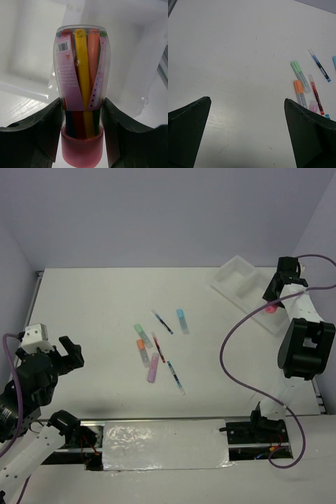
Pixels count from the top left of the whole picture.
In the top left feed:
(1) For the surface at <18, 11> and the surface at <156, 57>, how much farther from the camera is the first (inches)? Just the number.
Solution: 2.3
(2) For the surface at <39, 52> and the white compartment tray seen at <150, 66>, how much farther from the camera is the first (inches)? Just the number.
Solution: 2.7
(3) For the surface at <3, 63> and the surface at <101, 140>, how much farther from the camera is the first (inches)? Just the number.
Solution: 4.6
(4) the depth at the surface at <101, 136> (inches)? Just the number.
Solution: 4.9
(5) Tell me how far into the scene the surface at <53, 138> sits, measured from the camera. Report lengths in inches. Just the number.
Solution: 4.2
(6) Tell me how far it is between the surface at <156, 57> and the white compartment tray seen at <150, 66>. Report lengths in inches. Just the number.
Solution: 0.6
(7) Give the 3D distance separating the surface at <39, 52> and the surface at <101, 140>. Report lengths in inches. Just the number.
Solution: 7.5
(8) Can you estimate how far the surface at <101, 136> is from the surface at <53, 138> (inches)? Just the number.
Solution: 1.7
